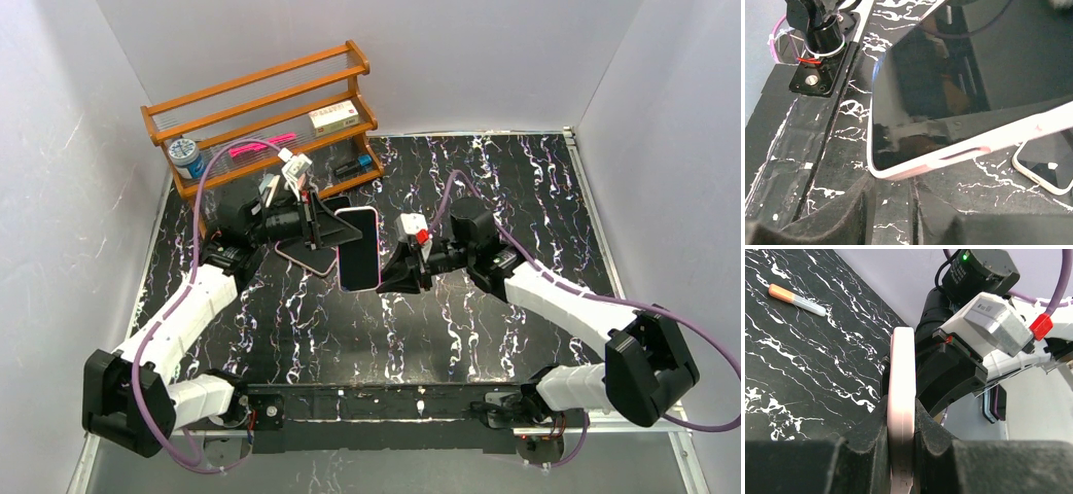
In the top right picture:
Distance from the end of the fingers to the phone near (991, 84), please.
~0.080 metres.

